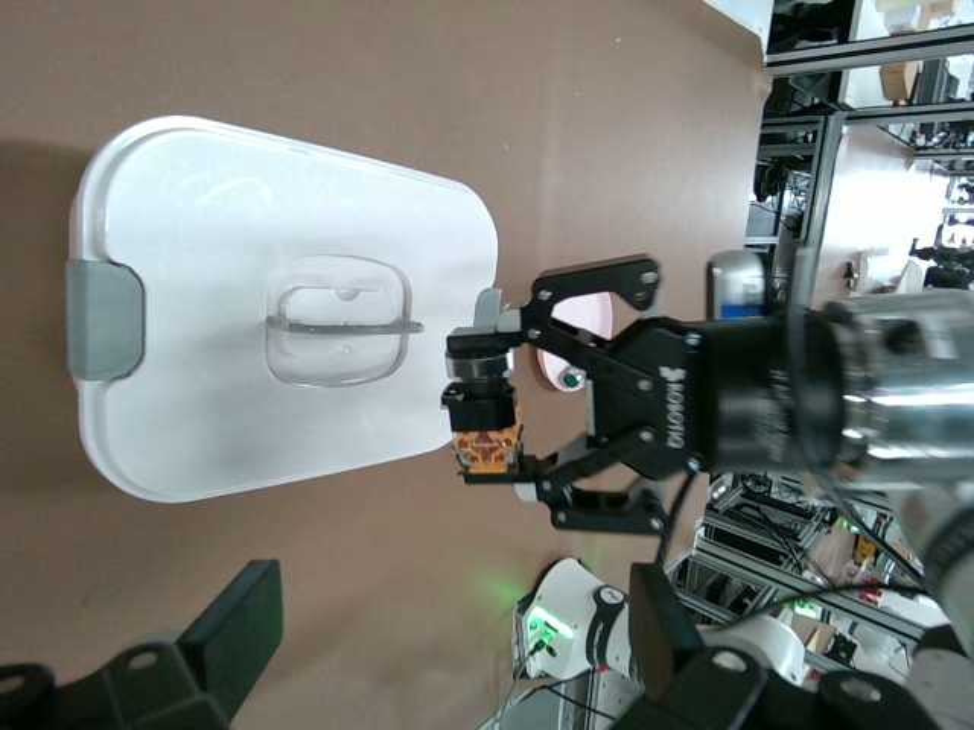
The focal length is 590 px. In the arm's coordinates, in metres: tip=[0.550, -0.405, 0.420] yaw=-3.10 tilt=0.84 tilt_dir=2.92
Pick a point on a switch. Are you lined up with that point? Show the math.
Switch: at (484, 412)
Where the gripper would land if lowered vertically: (134, 398)
Gap right in the picture ≈ 0.113 m
Gap up in the picture ≈ -0.001 m
Picture right, in the arm's axes = (cos(yaw), sin(yaw)) = (cos(-3.10), sin(-3.10)) = (-0.999, -0.042)
Picture up, in the arm's axes = (-sin(yaw), cos(yaw)) = (0.042, -0.999)
Move = gap right · picture right + gap up · picture up = 0.113 · (-0.999, -0.042) + (-0.001) · (0.042, -0.999) = (-0.113, -0.004) m
Goal = tip + move = (0.550, -0.405) + (-0.113, -0.004) = (0.437, -0.409) m
Length of the move = √((-0.113)² + (-0.004)²) = 0.113 m
Lined up (within 0.02 m)? 0.113 ≥ 0.02, so no
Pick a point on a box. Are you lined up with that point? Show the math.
Box: at (229, 196)
Where the gripper would land if lowered vertically: (134, 398)
Gap right in the picture ≈ 0.072 m
Gap up in the picture ≈ 0.111 m
Picture right, in the arm's axes = (cos(yaw), sin(yaw)) = (cos(-3.10), sin(-3.10)) = (-0.999, -0.042)
Picture up, in the arm's axes = (-sin(yaw), cos(yaw)) = (0.042, -0.999)
Move = gap right · picture right + gap up · picture up = 0.072 · (-0.999, -0.042) + 0.111 · (0.042, -0.999) = (-0.067, -0.114) m
Goal = tip + move = (0.550, -0.405) + (-0.067, -0.114) = (0.483, -0.519) m
Length of the move = √((-0.067)² + (-0.114)²) = 0.132 m
Lined up (within 0.02 m)? 0.132 ≥ 0.02, so no
